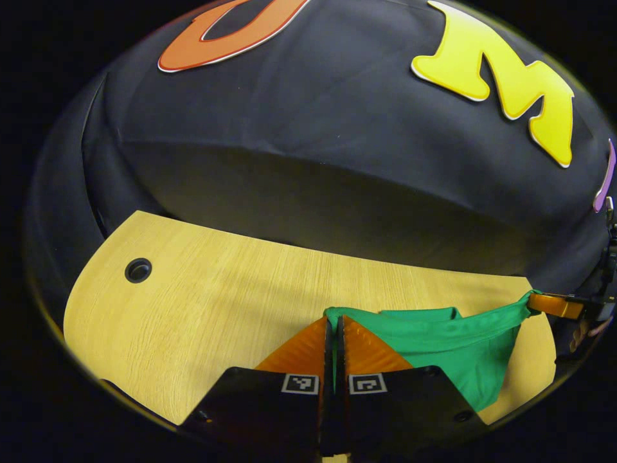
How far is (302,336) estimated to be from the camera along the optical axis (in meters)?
0.11

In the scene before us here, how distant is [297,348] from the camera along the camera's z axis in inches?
3.80

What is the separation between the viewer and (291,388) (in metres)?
0.05

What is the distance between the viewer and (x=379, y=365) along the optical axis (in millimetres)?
73

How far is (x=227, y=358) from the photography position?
0.16 metres

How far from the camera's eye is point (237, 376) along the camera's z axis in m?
0.06

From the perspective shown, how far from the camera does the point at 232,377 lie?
0.185ft
